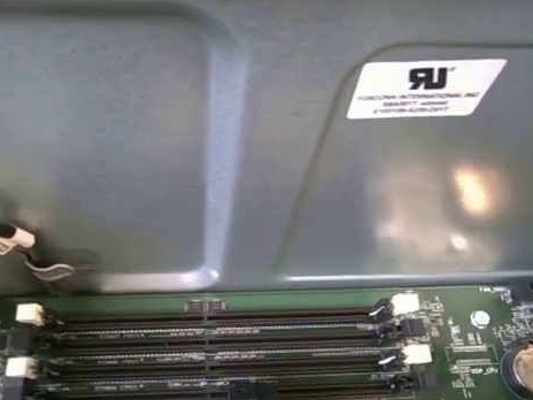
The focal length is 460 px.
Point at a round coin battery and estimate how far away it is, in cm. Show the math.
Position in the image: (531, 369)
Edge pixels: (532, 341), (532, 399)
Apparent span = 399 - 341 = 58 px
Real span ~ 2.3 cm
Depth = focal length * real span / apparent span = 460 * 2.3 / 58 = 18.2 cm
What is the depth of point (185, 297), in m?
0.19
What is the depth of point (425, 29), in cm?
8.5
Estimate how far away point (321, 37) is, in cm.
8.5
